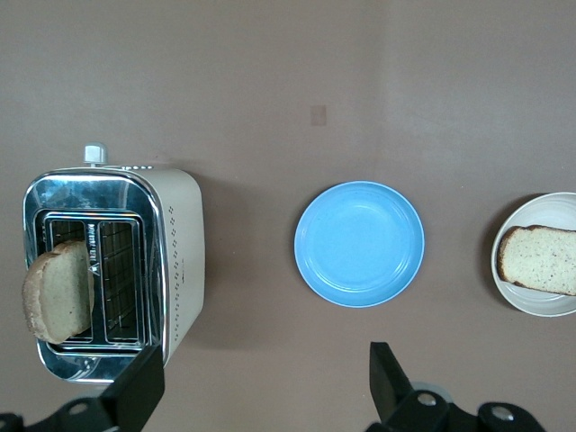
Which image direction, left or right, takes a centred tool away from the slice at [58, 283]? Right
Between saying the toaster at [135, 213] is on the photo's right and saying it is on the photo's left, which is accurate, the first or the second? The second
